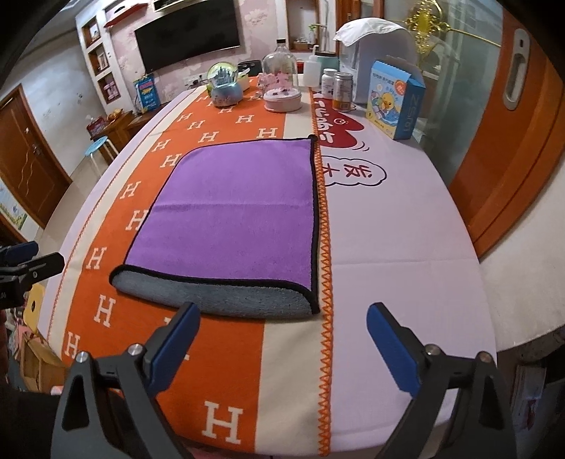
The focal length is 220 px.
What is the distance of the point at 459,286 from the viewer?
23.0 centimetres

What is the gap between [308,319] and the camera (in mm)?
229

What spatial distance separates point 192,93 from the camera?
2.437 ft

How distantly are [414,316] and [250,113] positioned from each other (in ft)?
1.96

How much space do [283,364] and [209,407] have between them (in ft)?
0.33

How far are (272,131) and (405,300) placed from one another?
43.1cm

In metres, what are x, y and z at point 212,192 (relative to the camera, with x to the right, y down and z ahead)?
(-0.120, -0.083, 0.343)

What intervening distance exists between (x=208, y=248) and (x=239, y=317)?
10.6 centimetres

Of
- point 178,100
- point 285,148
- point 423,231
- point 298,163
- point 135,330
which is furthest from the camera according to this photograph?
point 178,100

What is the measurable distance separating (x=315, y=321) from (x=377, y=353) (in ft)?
0.27

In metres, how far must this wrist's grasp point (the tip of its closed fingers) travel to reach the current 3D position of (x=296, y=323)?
0.11

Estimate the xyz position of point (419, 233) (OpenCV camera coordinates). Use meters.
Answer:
(0.205, -0.013, 0.281)

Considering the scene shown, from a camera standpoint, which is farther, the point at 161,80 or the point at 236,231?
the point at 161,80

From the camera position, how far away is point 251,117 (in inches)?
19.84

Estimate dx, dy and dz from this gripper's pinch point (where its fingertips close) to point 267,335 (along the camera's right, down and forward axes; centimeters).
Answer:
(-1.9, 6.6, 9.2)

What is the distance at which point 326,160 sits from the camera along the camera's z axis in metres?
0.38

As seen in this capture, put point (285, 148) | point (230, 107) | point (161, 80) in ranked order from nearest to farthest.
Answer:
point (285, 148) → point (230, 107) → point (161, 80)

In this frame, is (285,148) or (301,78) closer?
(285,148)

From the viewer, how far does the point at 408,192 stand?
12.93 inches

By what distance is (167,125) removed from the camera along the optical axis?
55.6 centimetres

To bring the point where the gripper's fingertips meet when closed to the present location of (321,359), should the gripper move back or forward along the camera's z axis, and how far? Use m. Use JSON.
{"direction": "forward", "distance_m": 0.074}

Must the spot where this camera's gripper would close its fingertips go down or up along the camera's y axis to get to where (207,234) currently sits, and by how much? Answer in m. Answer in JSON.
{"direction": "up", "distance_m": 0.047}

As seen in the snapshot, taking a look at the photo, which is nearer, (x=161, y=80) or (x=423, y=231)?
(x=423, y=231)

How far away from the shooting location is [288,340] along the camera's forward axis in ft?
0.71

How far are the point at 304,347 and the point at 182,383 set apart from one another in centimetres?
14.9

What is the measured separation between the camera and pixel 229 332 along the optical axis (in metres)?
0.23

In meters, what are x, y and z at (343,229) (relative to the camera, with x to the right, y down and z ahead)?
(0.082, -0.018, 0.293)
